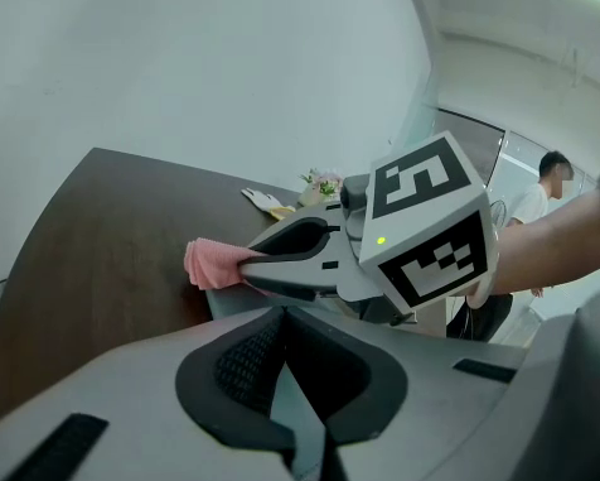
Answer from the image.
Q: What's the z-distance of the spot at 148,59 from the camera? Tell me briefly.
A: I'd estimate 28.5 cm.
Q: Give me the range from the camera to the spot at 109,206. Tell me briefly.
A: The depth is 20.5 cm.
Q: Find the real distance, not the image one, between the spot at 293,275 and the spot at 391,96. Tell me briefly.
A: I'd say 172.2 cm.
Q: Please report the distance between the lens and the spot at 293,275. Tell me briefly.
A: About 14.8 cm.
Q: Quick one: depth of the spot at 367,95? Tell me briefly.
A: It's about 99.1 cm away.
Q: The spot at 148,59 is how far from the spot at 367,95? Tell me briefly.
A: Estimated: 120.0 cm.
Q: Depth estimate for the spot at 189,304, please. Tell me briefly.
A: It's 16.7 cm away.
